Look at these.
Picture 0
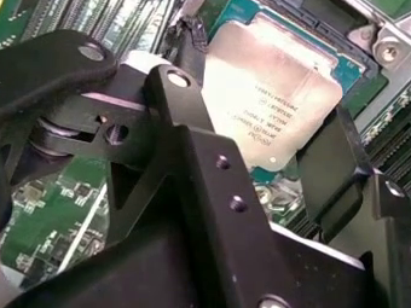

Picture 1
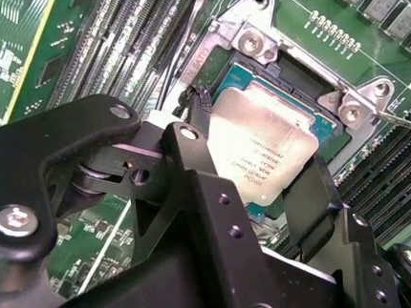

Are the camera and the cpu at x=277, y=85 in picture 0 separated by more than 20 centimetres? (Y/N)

N

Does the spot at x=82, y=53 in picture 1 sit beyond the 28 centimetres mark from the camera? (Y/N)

N

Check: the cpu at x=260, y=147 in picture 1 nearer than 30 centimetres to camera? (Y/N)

Y

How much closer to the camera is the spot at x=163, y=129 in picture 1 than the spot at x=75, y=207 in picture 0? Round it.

8 centimetres

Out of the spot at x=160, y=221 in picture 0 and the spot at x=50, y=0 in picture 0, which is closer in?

the spot at x=160, y=221 in picture 0

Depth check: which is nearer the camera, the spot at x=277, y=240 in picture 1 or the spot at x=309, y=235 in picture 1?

the spot at x=309, y=235 in picture 1

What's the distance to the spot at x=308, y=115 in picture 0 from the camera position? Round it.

15 centimetres

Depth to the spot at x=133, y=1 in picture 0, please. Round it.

15 centimetres

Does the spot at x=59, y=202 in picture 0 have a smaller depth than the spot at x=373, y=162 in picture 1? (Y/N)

N

